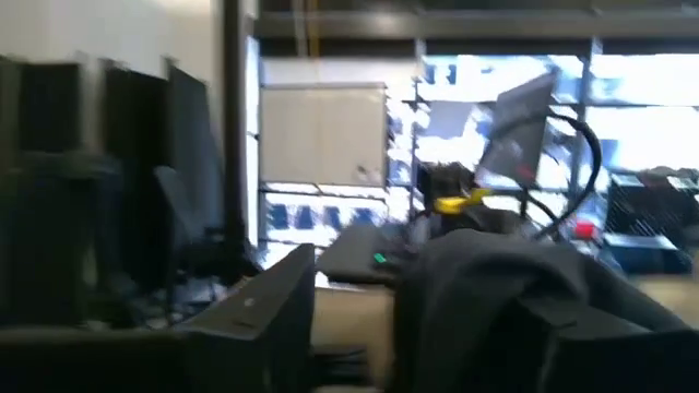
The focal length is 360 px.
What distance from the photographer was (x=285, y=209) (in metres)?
3.712

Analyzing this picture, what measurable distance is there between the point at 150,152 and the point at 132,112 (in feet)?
1.171

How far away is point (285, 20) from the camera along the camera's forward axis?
3.844 meters

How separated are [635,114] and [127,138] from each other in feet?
14.870

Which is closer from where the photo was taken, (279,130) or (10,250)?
(10,250)

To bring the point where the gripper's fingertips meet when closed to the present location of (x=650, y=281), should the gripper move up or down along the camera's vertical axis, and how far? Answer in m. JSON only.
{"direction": "down", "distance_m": 0.122}

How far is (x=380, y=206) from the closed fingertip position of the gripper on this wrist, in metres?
3.435

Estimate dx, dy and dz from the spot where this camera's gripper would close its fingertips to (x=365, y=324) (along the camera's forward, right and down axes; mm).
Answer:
(493, 6, 196)

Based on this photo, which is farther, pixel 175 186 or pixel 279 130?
pixel 279 130

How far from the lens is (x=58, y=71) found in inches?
102.38

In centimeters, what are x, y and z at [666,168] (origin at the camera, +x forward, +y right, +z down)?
(221.4, 195.8, -18.7)

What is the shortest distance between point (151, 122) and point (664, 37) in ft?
15.109

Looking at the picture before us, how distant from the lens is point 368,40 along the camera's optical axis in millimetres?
3696

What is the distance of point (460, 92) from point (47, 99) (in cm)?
348.7

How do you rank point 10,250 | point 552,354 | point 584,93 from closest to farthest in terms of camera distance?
point 552,354
point 10,250
point 584,93

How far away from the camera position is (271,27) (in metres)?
3.873

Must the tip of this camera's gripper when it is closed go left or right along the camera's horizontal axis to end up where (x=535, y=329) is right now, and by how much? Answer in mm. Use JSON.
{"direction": "right", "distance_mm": 23}

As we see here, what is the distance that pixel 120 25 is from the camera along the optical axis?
303.8cm

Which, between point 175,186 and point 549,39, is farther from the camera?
point 549,39

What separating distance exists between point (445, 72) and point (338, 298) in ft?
11.284

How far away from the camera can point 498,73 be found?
3496mm

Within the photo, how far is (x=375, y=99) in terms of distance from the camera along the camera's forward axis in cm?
349.1

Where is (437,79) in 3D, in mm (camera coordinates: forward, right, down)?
(3602, 832, -1212)

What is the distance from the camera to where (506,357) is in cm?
7.5

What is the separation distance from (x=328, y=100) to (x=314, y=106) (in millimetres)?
155

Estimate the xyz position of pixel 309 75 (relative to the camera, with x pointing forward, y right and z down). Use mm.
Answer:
(3805, -492, -1315)

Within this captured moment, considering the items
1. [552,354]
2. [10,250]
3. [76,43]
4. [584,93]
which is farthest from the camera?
[584,93]
